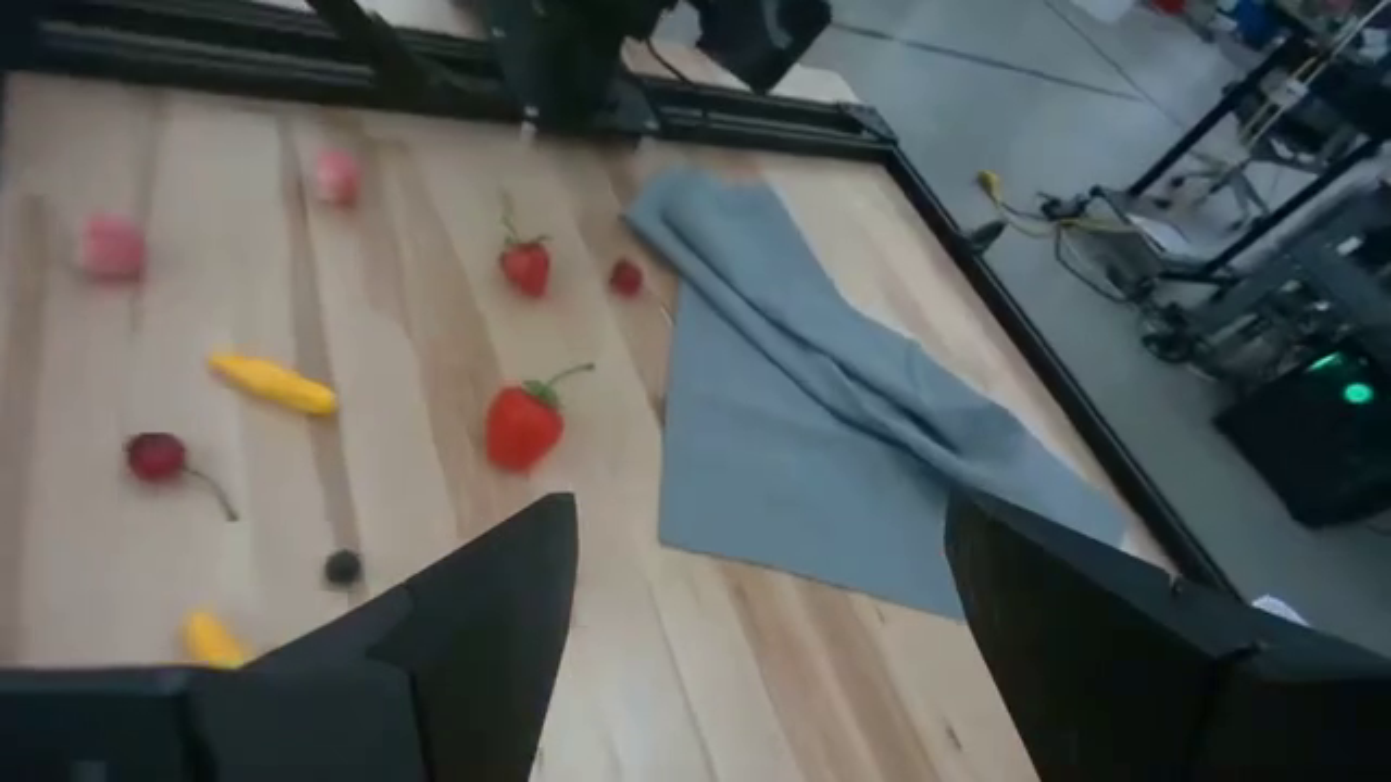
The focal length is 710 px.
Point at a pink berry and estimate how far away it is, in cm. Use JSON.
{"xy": [114, 237], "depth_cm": 35.4}
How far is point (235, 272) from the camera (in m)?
0.393
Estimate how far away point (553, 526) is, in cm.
9.1
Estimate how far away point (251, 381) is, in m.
0.349
